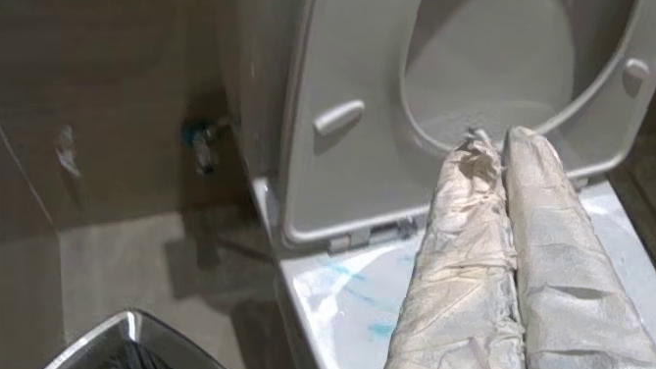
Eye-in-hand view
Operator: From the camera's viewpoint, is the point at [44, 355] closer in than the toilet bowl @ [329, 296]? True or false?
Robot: false
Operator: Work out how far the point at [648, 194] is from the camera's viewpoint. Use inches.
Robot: About 48.4 inches.
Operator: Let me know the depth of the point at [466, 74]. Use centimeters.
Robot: About 55.5 centimeters from the camera.
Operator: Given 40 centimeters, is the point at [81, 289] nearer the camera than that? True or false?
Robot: false
